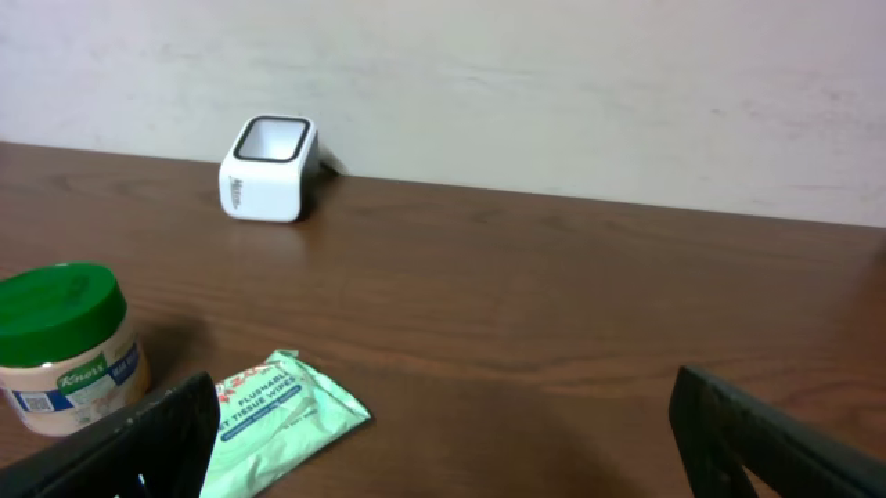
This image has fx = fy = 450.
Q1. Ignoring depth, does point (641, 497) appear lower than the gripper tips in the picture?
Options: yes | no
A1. yes

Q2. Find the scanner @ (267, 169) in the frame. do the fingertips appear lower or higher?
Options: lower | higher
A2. lower

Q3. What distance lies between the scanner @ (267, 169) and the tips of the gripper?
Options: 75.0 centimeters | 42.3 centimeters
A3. 42.3 centimeters

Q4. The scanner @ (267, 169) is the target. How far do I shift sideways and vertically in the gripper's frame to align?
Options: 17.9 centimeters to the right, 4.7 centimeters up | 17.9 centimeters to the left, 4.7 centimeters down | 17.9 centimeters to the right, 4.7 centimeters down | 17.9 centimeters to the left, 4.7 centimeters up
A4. 17.9 centimeters to the left, 4.7 centimeters down

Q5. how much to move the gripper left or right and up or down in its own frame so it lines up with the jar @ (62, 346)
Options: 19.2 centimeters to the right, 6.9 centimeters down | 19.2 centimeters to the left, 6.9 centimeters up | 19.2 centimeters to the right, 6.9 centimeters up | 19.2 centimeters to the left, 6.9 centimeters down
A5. 19.2 centimeters to the left, 6.9 centimeters down

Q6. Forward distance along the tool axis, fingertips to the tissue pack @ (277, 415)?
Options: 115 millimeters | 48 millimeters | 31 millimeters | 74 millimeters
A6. 115 millimeters

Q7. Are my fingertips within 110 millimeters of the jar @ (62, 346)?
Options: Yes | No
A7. No

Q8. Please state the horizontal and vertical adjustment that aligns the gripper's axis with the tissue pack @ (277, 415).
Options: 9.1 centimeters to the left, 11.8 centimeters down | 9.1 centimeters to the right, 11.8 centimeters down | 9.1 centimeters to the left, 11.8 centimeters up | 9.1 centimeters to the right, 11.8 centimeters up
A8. 9.1 centimeters to the left, 11.8 centimeters down

